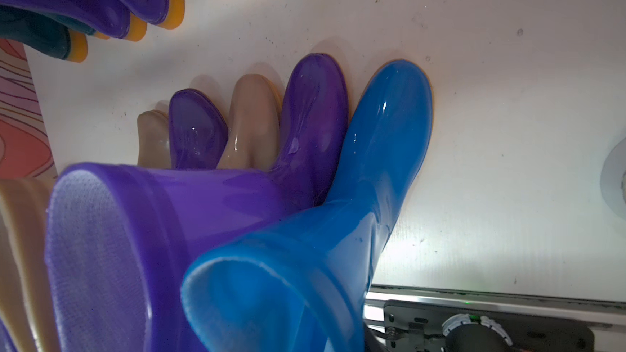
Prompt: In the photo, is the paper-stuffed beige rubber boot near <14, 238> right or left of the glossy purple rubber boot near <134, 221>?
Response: left

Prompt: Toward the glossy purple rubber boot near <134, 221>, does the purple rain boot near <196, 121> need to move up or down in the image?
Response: down

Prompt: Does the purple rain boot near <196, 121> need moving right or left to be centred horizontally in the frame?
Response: right

